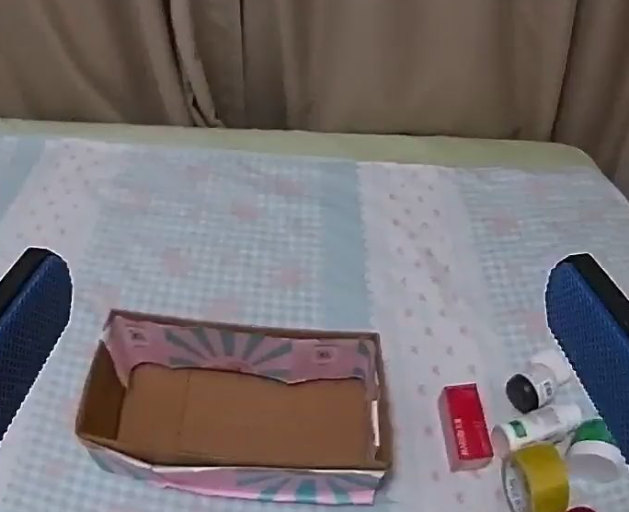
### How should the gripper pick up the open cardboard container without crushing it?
Grip one of its side walls gently and lift slowly, since thin cardboard bends easily.

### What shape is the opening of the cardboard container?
Roughly rectangular

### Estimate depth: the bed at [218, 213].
93.4 centimeters

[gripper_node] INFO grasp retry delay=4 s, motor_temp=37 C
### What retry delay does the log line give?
The log gives a grasp retry delay of 4 s.

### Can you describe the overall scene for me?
An open cardboard box sits on a pale blue and white patterned sheet, with a group of small items to its right, including a red box, a yellow roll of tape and some bottles. Beige-brown curtains hang in the background. Two blue and black gripper fingers show at the left and right edges.

